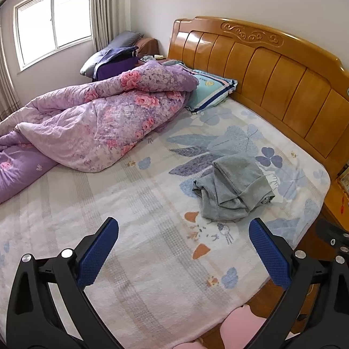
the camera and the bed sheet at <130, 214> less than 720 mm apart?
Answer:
Yes
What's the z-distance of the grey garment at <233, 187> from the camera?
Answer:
538 mm
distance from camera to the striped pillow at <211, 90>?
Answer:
950 mm
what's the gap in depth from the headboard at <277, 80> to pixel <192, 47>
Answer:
412 mm
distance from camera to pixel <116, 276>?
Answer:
416 mm
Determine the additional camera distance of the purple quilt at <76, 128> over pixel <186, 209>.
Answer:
87 mm
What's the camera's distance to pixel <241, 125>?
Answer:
862 mm
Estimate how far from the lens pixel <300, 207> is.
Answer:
553 mm
